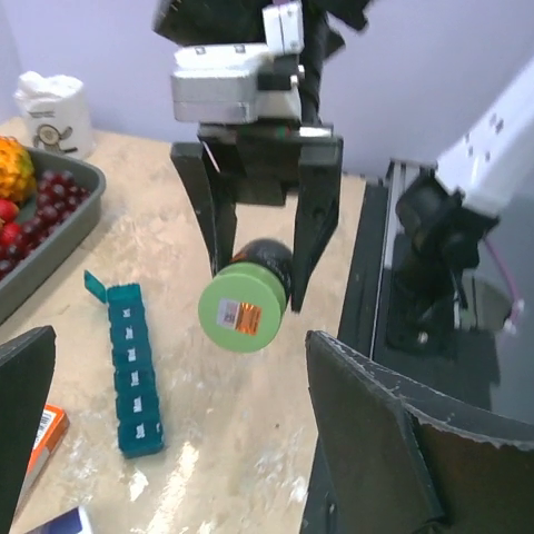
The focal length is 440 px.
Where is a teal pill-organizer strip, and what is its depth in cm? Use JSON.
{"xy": [140, 433], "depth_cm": 38.6}
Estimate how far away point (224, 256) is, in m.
0.316
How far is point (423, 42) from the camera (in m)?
0.603
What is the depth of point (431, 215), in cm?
42.4
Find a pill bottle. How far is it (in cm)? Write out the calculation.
Position in the image: (244, 300)
Edge pixels: (212, 281), (286, 307)
Size in the image = √((286 − 212)² + (307 − 281)²) = 78 px
True size ≈ 4.6 cm
Depth = focal length × true size ÷ size in the image = 440 × 4.6 ÷ 78 = 25.9 cm
